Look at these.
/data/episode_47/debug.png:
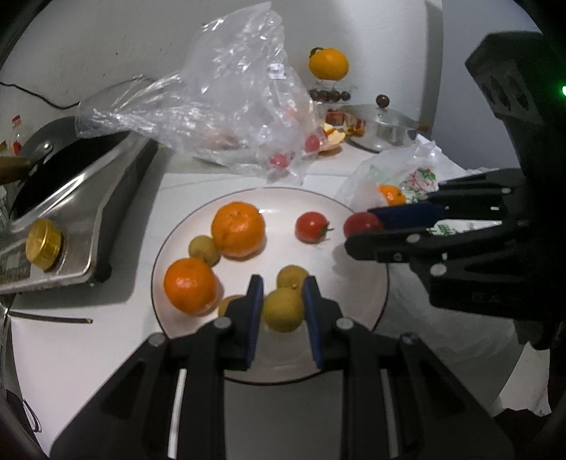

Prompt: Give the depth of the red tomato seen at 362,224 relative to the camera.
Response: It's roughly 13.3 cm from the lens.

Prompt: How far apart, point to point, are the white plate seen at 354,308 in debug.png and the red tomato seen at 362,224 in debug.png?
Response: About 5.7 cm.

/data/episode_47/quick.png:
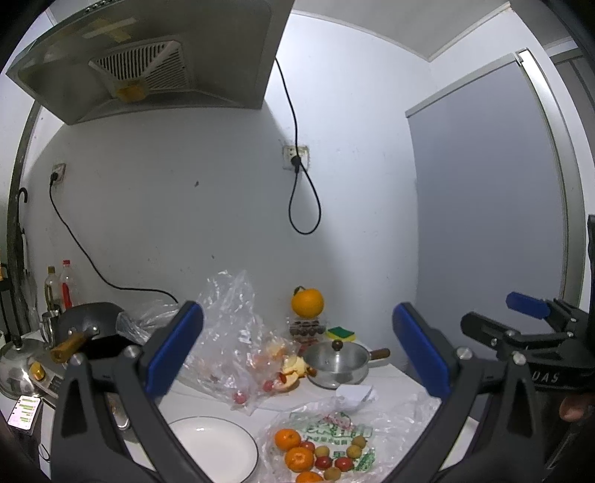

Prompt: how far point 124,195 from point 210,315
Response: The distance is about 55.2 cm.

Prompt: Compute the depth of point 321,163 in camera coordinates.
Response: Maybe 78.4 cm.

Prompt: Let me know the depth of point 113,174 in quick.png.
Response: 59.0 cm, roughly.

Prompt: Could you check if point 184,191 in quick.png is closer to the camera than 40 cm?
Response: no

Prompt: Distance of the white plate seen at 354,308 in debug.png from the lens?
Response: 13.5 cm from the camera.

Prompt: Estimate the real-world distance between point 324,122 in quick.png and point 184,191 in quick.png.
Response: 56.9 cm or so.

